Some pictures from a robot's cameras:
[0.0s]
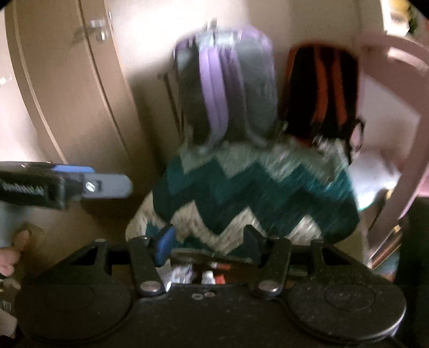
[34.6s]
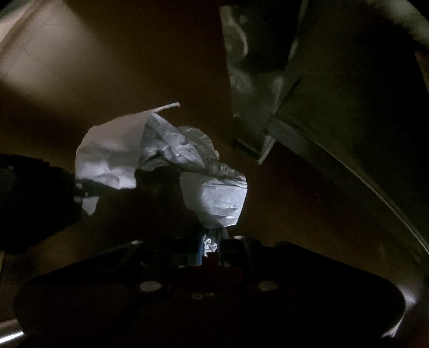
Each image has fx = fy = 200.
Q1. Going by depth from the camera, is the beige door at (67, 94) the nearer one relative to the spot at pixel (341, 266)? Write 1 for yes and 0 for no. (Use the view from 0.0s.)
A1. 0

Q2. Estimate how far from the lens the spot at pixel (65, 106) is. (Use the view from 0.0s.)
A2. 77.4 cm

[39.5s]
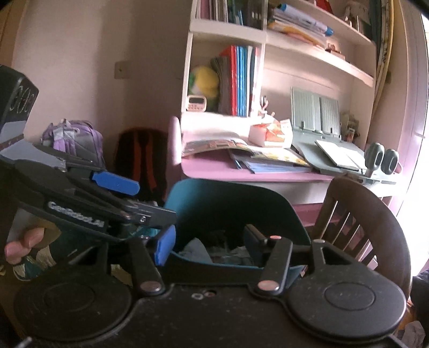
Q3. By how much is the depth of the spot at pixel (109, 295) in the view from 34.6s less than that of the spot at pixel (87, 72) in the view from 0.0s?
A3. 62.6 cm

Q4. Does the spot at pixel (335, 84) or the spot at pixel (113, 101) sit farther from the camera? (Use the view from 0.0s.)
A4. the spot at pixel (113, 101)

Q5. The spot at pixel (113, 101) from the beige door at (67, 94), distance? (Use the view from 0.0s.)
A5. 28.4 cm

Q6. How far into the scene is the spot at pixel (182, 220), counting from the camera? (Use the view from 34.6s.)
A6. 21.1 cm

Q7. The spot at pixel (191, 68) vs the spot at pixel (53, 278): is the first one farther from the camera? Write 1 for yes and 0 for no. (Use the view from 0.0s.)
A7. 1

